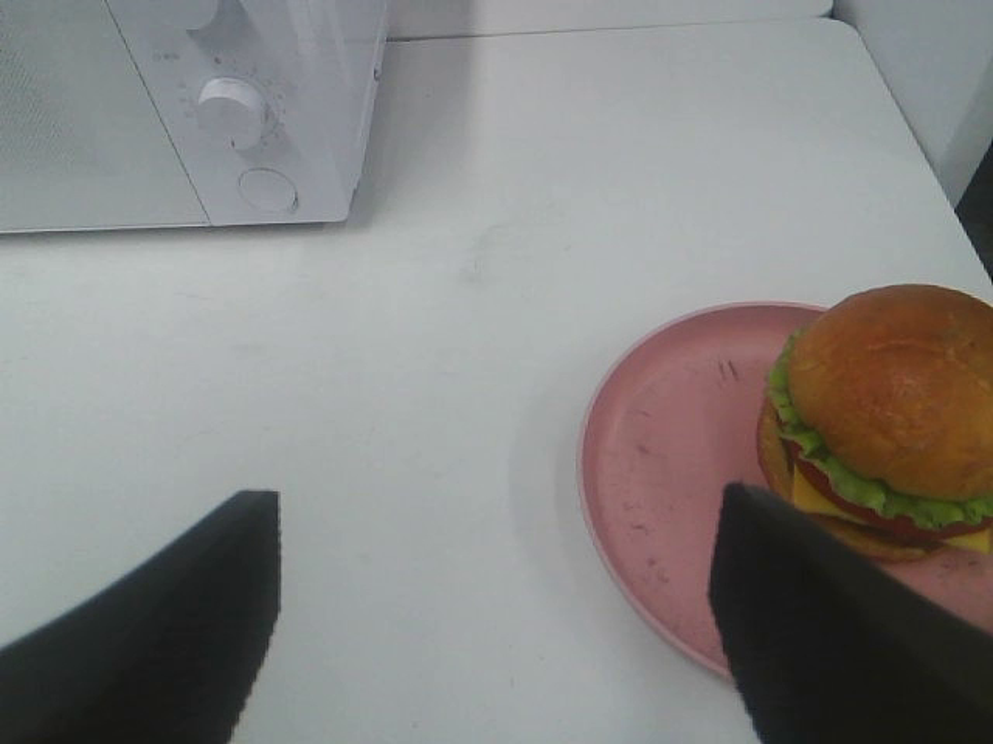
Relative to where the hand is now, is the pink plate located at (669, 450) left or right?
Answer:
Looks like right.
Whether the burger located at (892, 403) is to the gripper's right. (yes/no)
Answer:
Yes
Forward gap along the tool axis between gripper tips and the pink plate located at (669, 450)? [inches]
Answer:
Approx. 10.0 in.
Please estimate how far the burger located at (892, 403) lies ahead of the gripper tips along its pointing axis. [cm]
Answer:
I'd say 16.4 cm.
